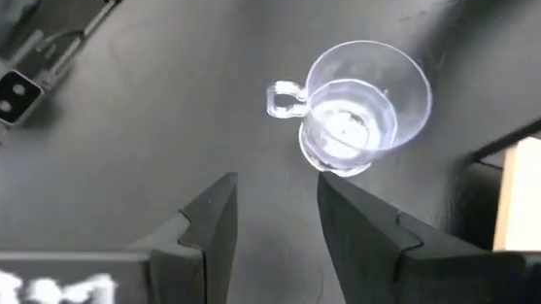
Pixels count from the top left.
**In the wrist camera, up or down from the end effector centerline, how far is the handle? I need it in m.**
It's 0.011 meters up.

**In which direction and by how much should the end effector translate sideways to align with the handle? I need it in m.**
My estimate is 0.011 meters right.

